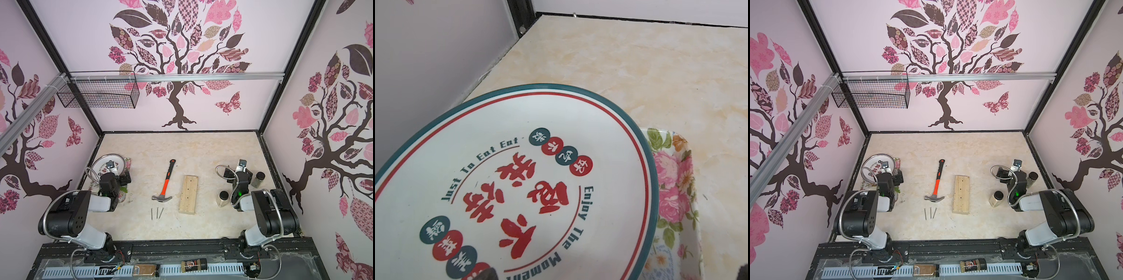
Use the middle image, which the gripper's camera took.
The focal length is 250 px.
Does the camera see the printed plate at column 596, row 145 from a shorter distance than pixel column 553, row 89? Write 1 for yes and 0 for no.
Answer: 1
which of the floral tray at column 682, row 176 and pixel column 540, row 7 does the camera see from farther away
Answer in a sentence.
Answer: Of the floral tray at column 682, row 176 and pixel column 540, row 7, the camera is farther from pixel column 540, row 7.
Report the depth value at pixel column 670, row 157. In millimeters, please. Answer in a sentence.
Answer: In this image, the depth of pixel column 670, row 157 is roughly 187 mm.
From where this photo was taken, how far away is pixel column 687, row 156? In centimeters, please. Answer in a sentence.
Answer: Pixel column 687, row 156 lies at roughly 17.6 cm from the camera.
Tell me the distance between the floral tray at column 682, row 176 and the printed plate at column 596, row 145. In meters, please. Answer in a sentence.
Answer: From the floral tray at column 682, row 176 to the printed plate at column 596, row 145 it is 0.071 m.
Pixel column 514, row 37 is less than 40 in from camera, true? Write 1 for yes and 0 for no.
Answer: 1
